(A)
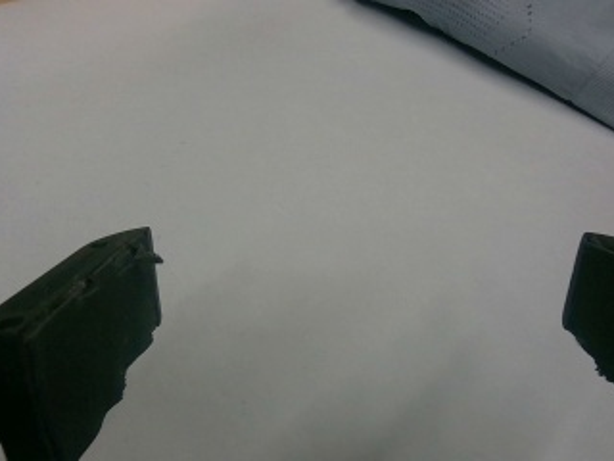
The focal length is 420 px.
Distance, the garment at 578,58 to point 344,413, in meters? Looks like 0.254 m.
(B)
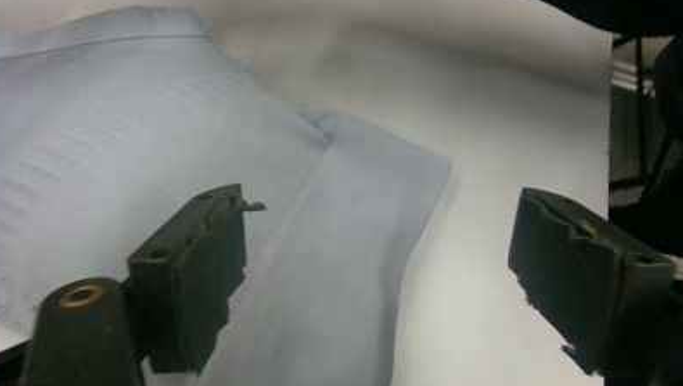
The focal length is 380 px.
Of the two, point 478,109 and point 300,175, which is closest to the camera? Point 300,175, it seems.
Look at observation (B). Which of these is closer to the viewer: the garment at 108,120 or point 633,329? Point 633,329, by the look of it.
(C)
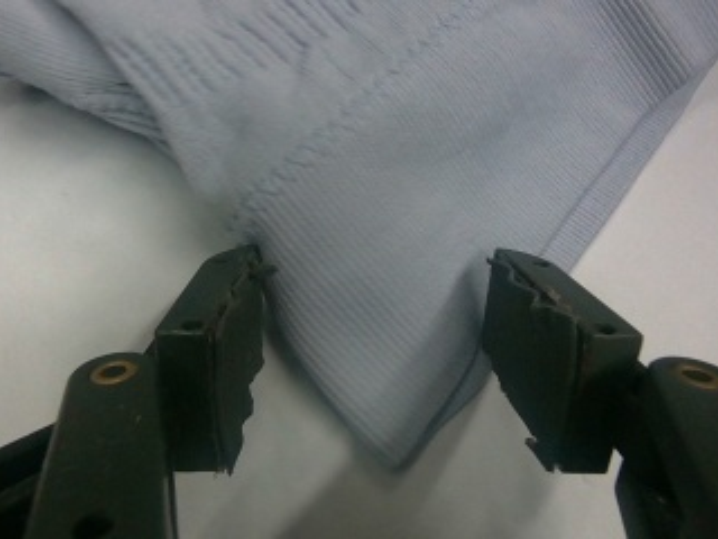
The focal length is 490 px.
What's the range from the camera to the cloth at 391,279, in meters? Approximately 0.091 m.
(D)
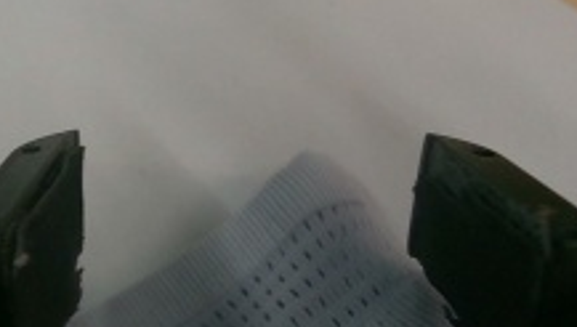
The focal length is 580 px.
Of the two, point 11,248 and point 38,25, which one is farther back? Farther: point 38,25
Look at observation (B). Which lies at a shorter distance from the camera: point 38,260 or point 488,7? Looks like point 38,260.
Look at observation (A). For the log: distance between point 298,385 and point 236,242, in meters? Close to 0.067 m.
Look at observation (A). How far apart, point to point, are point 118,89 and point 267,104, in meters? I get 0.090 m.
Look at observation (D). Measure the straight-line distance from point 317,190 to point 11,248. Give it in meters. It's about 0.064 m.
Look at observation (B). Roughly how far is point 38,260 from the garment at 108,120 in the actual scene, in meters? Roughly 0.078 m.
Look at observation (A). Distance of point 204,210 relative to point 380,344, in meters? Somewhere around 0.099 m.
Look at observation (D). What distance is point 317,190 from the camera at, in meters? Estimated at 0.115 m.
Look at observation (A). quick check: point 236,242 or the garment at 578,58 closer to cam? Going with point 236,242.
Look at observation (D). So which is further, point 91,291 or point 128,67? Point 128,67.
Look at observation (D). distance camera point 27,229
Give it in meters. It's 0.068 m away.
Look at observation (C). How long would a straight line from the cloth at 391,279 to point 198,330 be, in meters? Somewhere around 0.039 m.
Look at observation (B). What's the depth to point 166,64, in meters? Its depth is about 0.220 m.
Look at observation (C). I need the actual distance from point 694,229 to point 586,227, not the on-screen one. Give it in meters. I get 0.030 m.
